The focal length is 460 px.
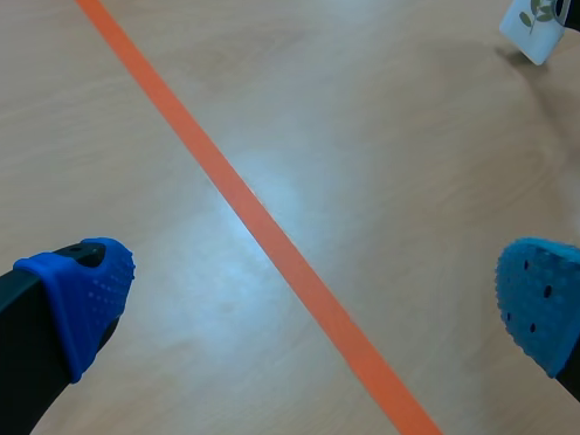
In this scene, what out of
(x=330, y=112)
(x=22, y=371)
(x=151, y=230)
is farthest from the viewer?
(x=330, y=112)

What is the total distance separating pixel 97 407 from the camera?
9.20 inches

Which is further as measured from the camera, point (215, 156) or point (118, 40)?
point (118, 40)

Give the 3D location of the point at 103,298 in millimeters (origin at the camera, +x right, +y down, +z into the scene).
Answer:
(-39, 17, 95)

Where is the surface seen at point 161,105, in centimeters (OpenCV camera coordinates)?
(-9.8, -8.5, 35.3)

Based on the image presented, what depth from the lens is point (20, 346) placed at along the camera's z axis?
7.4 cm

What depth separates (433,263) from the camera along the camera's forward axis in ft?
1.01

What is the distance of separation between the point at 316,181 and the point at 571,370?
9.82 inches

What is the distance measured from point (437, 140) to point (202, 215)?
0.20m

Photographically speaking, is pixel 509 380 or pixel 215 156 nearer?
pixel 509 380

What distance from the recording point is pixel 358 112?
37.4 centimetres

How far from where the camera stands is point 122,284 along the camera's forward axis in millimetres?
101

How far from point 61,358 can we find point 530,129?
403 mm

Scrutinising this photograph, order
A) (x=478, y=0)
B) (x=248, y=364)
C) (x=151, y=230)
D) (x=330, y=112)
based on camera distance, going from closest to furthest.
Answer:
1. (x=248, y=364)
2. (x=151, y=230)
3. (x=330, y=112)
4. (x=478, y=0)

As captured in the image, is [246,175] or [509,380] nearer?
[509,380]

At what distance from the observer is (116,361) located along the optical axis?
0.811 feet

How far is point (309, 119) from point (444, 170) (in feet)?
0.36

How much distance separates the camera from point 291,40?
1.355 feet

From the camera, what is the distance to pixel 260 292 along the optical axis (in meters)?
0.28

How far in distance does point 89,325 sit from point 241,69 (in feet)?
1.07

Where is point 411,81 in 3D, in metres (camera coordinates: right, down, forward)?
(0.104, -0.117, 0.404)

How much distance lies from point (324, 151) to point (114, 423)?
228 mm

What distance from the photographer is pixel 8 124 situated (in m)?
0.33
